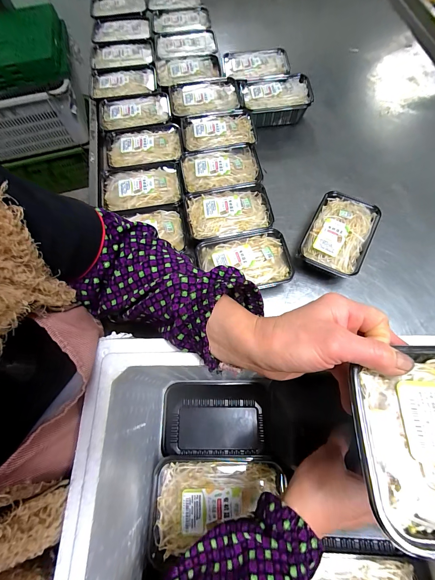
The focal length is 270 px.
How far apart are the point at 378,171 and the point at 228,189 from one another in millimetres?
393

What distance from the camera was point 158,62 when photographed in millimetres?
737

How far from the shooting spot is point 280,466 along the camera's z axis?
1.226 feet

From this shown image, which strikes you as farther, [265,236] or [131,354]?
[265,236]

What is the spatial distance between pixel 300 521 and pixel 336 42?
141.6cm

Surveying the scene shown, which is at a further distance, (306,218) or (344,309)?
(306,218)

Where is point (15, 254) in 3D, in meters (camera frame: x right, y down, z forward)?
(-0.156, -0.027, 0.208)

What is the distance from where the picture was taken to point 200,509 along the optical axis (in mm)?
352

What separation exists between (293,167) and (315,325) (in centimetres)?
61.4

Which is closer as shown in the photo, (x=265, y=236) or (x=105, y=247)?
(x=105, y=247)

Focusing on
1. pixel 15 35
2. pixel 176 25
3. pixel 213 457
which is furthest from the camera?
pixel 15 35

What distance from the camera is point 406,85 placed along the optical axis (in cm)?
79.9

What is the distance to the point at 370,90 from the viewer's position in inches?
31.12

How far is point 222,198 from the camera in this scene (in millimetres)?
579

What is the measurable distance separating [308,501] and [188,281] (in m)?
0.232

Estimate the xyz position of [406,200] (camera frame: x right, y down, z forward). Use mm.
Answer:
(452, -213, 644)

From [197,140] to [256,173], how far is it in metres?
0.168

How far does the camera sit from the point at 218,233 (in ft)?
1.839

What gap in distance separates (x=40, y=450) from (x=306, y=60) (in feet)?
4.611

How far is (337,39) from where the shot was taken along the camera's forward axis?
1002 mm

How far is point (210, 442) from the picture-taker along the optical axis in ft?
1.294

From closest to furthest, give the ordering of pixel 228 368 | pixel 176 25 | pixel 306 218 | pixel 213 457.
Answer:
1. pixel 228 368
2. pixel 213 457
3. pixel 306 218
4. pixel 176 25

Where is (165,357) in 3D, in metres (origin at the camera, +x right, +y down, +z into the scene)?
(-0.053, 0.068, 0.273)
